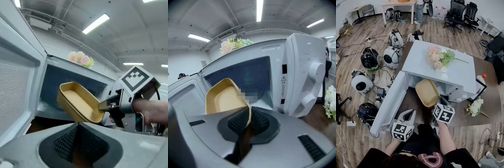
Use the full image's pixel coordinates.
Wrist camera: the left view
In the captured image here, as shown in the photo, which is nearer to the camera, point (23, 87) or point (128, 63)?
point (23, 87)

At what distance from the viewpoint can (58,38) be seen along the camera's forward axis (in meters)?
3.020

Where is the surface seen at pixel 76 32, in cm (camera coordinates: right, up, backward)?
(-31.8, 253.8, -298.2)

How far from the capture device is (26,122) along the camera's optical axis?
0.475 ft

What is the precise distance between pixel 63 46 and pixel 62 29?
0.824 meters

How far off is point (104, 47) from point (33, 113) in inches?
180.86

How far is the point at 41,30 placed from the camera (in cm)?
255.7

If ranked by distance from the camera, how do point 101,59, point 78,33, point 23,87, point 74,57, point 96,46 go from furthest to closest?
point 101,59 > point 96,46 > point 78,33 > point 74,57 > point 23,87

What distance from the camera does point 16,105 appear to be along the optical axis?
0.109 meters

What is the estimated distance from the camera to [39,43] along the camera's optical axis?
125 mm

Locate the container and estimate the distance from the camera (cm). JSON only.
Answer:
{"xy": [78, 102], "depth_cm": 25.7}

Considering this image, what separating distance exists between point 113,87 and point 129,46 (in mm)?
4479

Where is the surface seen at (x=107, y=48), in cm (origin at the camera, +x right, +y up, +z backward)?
(148.5, 220.8, -403.8)

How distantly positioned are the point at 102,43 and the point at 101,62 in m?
1.254

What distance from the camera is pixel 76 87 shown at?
0.299 metres

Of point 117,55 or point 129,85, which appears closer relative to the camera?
point 129,85

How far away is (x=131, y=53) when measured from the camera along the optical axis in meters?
3.918

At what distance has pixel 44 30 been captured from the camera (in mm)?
2633
